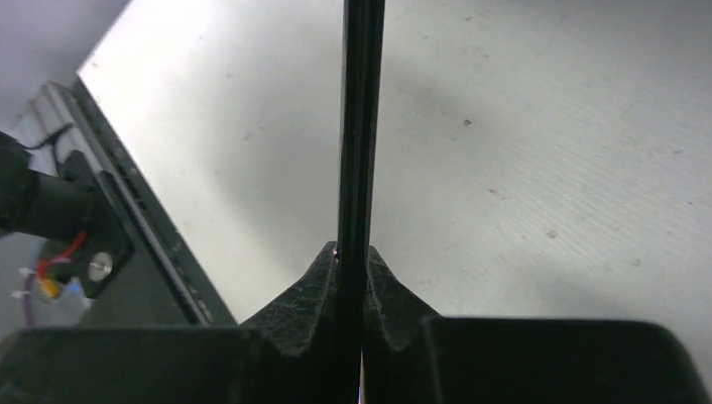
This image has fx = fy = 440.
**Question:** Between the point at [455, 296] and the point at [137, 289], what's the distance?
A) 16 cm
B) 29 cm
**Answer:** B

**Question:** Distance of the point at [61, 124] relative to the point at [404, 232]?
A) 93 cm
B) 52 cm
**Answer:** B

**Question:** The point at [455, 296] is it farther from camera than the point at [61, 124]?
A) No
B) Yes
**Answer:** A

